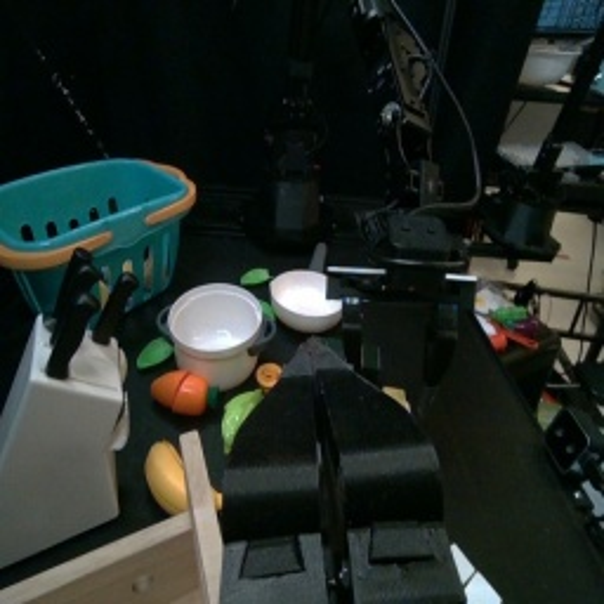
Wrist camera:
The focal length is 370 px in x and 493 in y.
Looking at this photo, what's the depth of point (449, 487)? Use a full sentence.
In camera coordinates, point (449, 487) has a depth of 7.1 centimeters.
Distance of point (293, 215) from camera < 40 centimeters? Yes or no?
no
Point (263, 536) vs point (185, 22): is the first one farther from the camera? Yes or no?
no
In this picture, how far from the camera is point (397, 524)? Use a full sentence.
From the viewpoint of this photo, point (397, 524) is 7.1 centimeters away.
